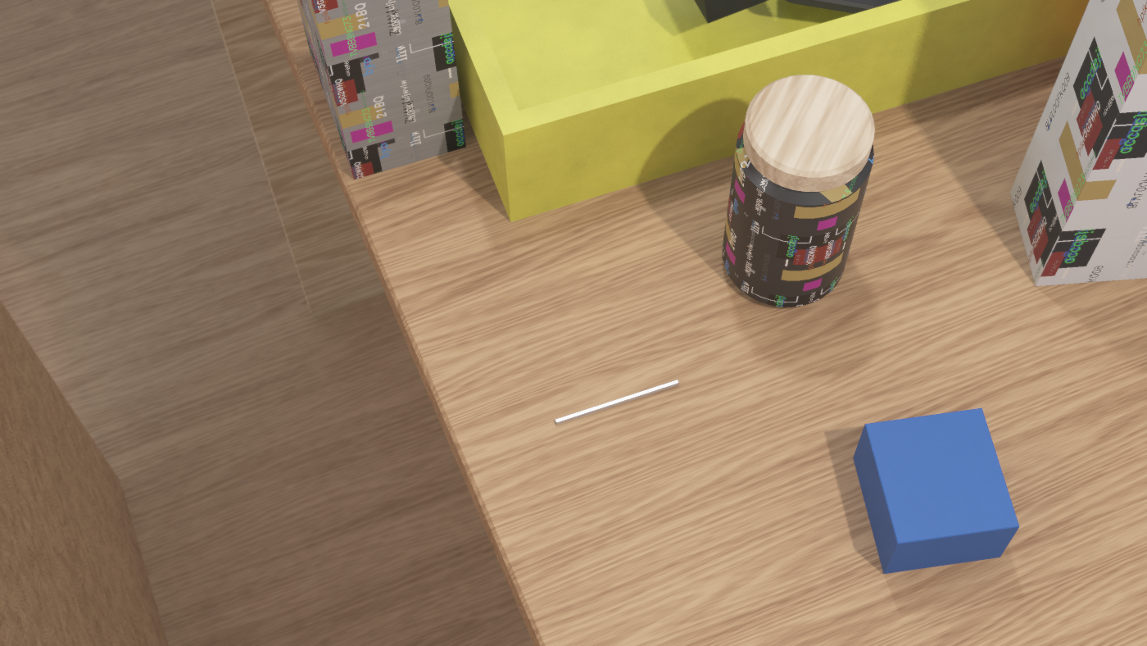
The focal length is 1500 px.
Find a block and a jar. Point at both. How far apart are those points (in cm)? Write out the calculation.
Block: at (934, 490), depth: about 67.2 cm
Jar: at (797, 189), depth: about 67.5 cm
Offset in the image plane: about 14.8 cm
Depth offset = 67.5 - 67.2 = 0.3 cm
Straight-line distance = sqrt(offset in the image plane^2 + depth offset^2) = sqrt(14.8^2 + 0.3^2) = 14.8 cm
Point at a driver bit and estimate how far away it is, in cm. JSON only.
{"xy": [617, 402], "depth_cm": 73.5}
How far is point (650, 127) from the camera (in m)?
0.765
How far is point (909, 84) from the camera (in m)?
0.814
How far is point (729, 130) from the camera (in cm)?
79.2
